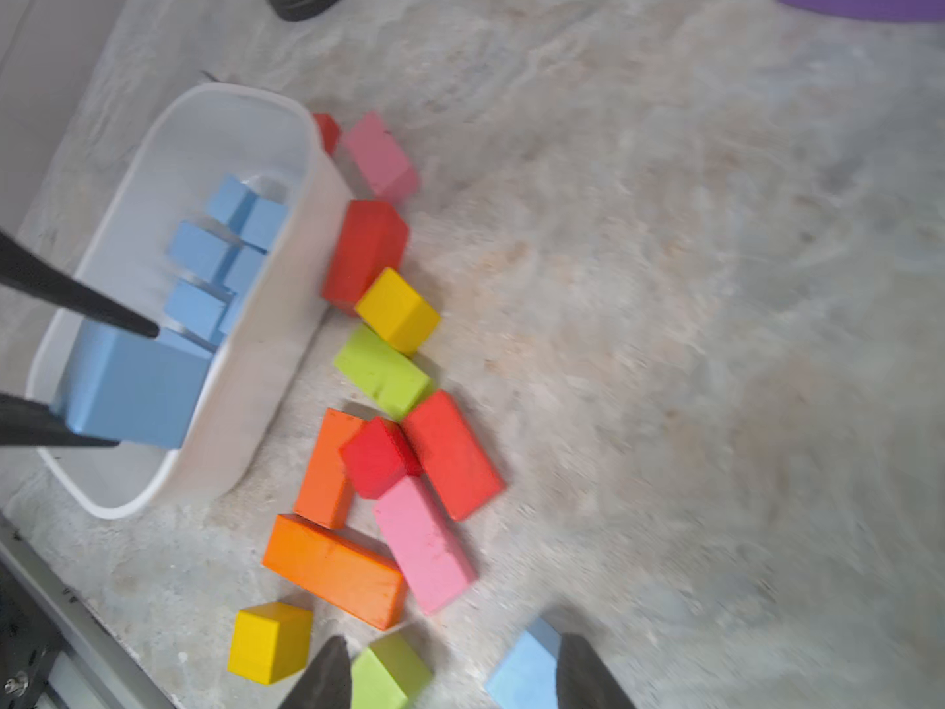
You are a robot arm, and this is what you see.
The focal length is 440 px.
- Splitting the picture with one vertical line so the green block located at (373, 365) and the blue block located at (131, 384) land on different sides, which side gets the green block located at (373, 365): right or left?
[1] left [2] right
- [2] right
- If the arm swaps the places of the blue block located at (131, 384) and the green block located at (373, 365), which way does the blue block located at (131, 384) travel in the image, left or right?
[1] right [2] left
- [1] right
- If the true camera distance of the blue block located at (131, 384) were mistakenly recorded as the distance of the yellow block located at (400, 315), would the recorded value for the yellow block located at (400, 315) be too low or too high?
[1] too low [2] too high
- [1] too low
